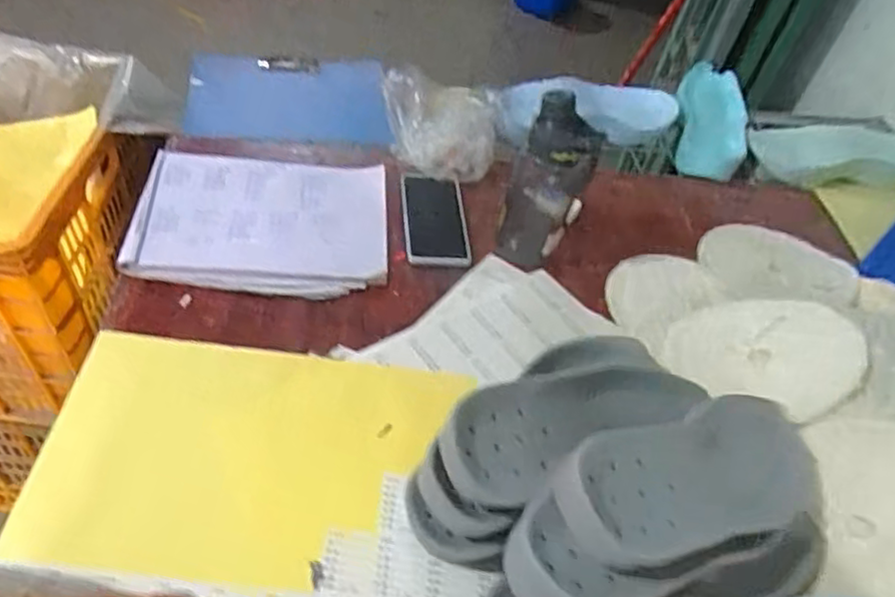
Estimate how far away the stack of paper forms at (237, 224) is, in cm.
80.5
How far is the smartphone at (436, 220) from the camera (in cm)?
84.2
